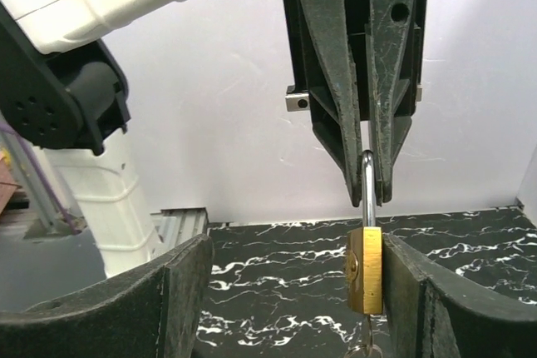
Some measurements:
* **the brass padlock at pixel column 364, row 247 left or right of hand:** right
